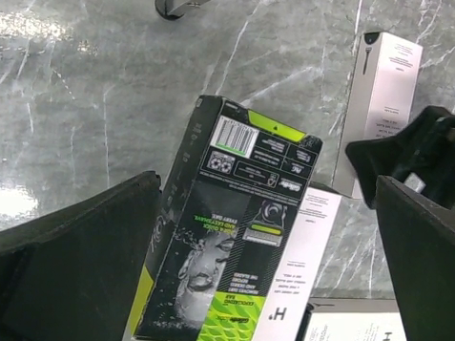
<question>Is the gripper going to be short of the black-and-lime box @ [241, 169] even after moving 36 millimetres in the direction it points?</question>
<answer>Yes</answer>
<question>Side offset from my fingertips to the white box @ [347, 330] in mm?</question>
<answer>Roughly 74 millimetres to the right.</answer>
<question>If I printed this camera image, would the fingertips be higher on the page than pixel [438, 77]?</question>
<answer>No.</answer>
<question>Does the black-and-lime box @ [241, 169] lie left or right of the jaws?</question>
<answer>Hmm, left.</answer>
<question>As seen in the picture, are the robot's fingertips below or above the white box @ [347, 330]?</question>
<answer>The robot's fingertips appear above the white box @ [347, 330] in the picture.</answer>
